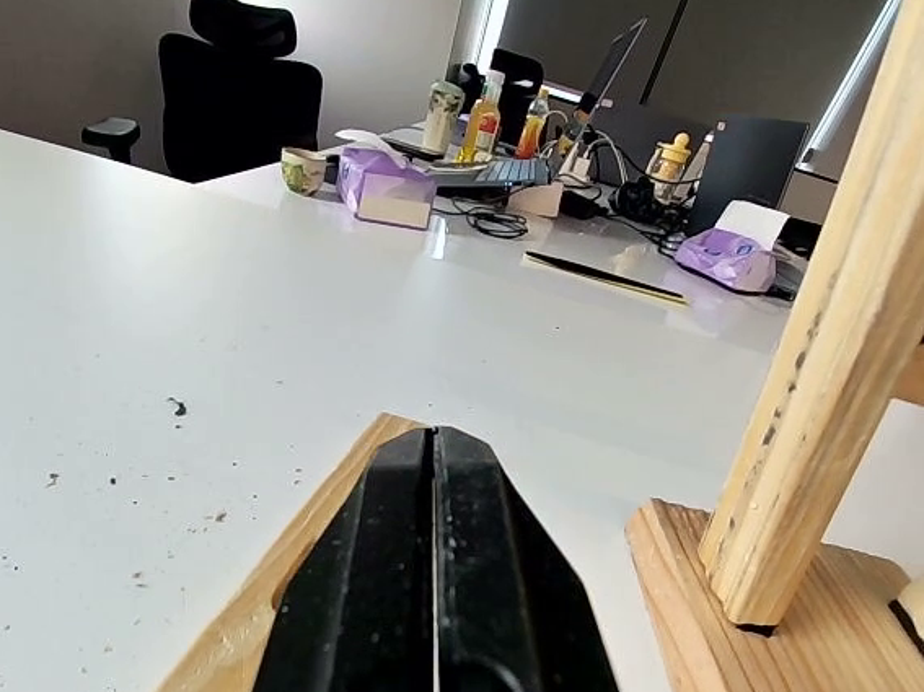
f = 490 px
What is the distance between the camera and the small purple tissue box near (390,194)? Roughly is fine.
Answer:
Around 60 centimeters
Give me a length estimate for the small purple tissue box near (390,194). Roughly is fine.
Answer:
Around 12 centimeters
